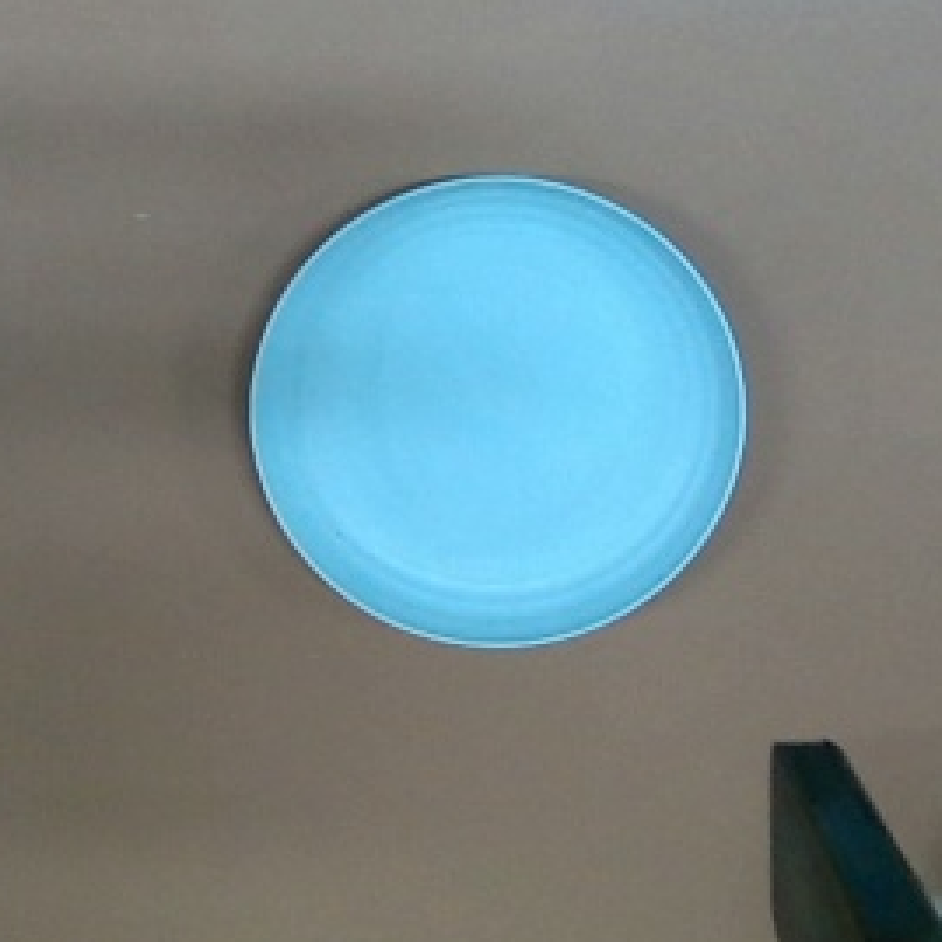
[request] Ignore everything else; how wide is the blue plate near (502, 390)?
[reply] roughly 0.201 m
